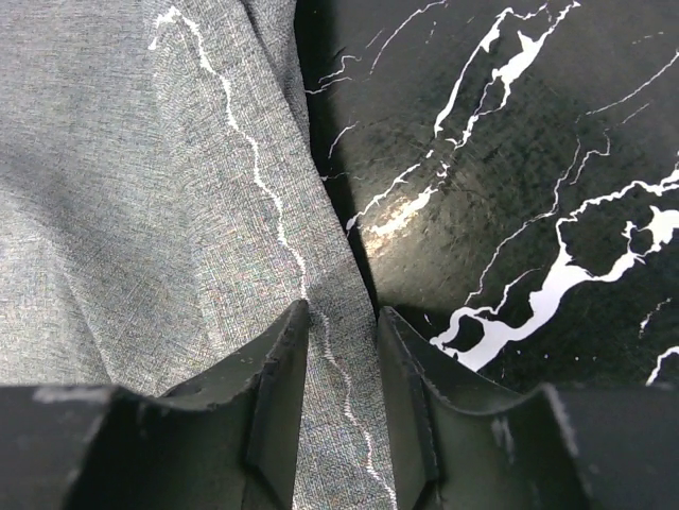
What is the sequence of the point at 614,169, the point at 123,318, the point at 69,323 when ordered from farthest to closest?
1. the point at 69,323
2. the point at 123,318
3. the point at 614,169

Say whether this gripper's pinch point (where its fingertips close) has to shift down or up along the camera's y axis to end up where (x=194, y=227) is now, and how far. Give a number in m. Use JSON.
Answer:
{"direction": "up", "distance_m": 0.031}

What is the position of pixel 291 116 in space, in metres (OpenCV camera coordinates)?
(-0.018, -0.050, 0.145)

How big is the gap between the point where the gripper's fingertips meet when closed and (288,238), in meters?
0.033

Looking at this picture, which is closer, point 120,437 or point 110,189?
point 120,437

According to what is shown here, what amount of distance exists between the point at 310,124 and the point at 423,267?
0.070 m

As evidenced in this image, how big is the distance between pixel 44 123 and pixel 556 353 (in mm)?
272

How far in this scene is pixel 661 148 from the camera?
11.6 centimetres

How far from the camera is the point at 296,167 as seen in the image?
14.7cm

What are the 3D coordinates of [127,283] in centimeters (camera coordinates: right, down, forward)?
(-10.1, 1.1, 19.3)

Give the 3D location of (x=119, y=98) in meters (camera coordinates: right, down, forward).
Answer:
(-0.110, -0.079, 0.202)

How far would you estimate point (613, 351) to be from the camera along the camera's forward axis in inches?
4.87

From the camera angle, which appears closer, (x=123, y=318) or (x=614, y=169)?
(x=614, y=169)

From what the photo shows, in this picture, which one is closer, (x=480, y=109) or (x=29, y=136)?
(x=480, y=109)

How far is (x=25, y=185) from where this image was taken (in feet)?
0.713

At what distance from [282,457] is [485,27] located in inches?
5.52

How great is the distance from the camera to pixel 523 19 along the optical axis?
129mm

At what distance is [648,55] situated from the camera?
0.117 m

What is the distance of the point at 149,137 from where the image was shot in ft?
0.639

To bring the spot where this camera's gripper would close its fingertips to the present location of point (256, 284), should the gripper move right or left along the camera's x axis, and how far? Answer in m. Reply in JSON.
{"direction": "left", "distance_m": 0.031}

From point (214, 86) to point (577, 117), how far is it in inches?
4.70

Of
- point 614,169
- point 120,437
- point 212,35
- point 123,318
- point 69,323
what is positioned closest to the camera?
point 120,437

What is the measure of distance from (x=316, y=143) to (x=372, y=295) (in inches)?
2.45

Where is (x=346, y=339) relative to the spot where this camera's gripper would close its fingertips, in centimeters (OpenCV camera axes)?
(0.3, 1.0, 0.3)

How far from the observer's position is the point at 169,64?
14.9 centimetres

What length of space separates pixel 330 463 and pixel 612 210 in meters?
0.128

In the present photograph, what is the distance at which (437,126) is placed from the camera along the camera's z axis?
0.142 meters
